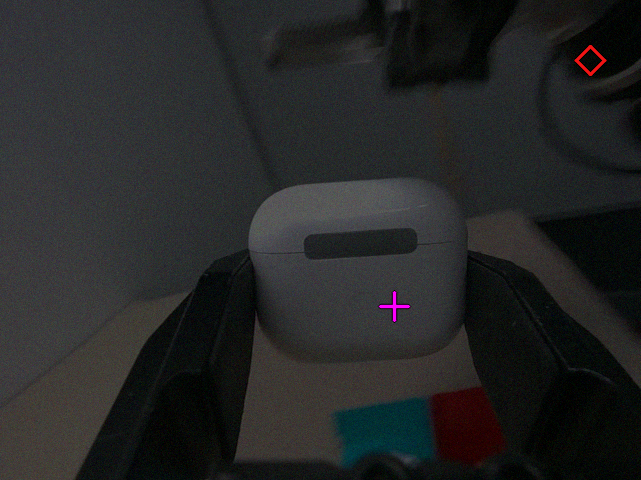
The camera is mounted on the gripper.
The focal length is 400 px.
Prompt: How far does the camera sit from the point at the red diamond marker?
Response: Approximately 23.9 cm.

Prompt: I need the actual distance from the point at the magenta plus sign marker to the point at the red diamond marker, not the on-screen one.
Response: Approximately 24.7 cm.

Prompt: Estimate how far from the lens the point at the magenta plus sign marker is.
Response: Approximately 8.9 cm.

